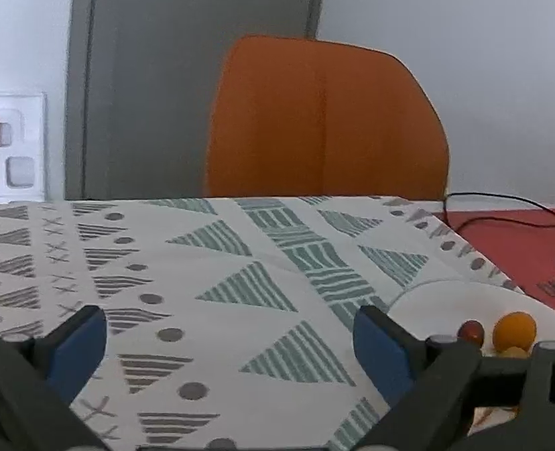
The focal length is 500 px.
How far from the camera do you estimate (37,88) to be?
1.465 meters

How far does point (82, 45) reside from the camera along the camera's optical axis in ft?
4.774

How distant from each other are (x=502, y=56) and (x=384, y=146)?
43.3 centimetres

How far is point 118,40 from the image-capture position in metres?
1.503

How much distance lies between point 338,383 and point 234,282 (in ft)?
0.429

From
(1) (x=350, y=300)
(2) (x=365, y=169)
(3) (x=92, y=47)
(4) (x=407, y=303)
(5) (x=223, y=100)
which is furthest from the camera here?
(3) (x=92, y=47)

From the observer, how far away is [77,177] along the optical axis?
1657 millimetres

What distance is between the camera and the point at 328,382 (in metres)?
0.332

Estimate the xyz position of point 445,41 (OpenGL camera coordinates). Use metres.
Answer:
(0.450, 0.474, -1.200)

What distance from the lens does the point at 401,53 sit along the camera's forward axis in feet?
4.491

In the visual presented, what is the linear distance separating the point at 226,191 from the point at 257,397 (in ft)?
1.509

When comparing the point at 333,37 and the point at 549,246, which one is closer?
the point at 549,246

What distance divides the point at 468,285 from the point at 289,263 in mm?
162

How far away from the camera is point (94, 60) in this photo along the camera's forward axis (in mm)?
1498

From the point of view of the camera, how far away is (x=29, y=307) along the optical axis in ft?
1.098

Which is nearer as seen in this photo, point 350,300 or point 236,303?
point 236,303

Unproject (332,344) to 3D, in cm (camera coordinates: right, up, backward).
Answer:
(4.2, -9.0, -36.8)

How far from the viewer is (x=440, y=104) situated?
1251 mm

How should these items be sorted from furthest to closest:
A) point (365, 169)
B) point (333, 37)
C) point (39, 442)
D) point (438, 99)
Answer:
point (333, 37) > point (438, 99) > point (365, 169) > point (39, 442)

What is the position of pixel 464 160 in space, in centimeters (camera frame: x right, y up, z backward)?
(47.5, 15.8, -119.2)

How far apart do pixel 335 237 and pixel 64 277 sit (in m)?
0.272

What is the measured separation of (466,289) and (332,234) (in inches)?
6.43
